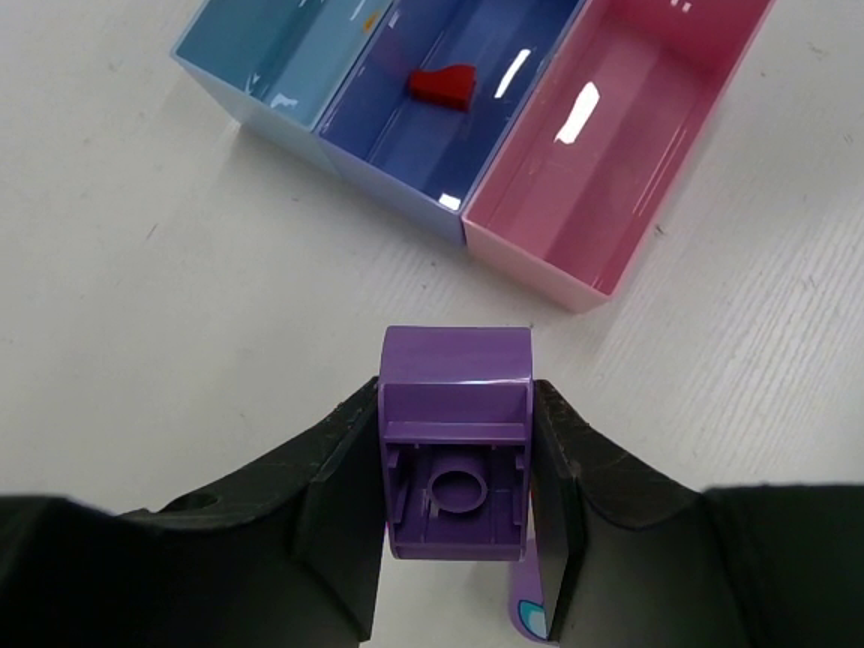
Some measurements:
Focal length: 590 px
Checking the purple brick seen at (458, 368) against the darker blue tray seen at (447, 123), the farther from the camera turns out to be the darker blue tray.
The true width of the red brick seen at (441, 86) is 1.9cm.
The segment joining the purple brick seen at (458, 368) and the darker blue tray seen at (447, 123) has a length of 23.2cm.
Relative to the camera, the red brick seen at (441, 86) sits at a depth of 30.8cm.
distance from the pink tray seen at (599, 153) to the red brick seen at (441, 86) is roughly 9.2cm
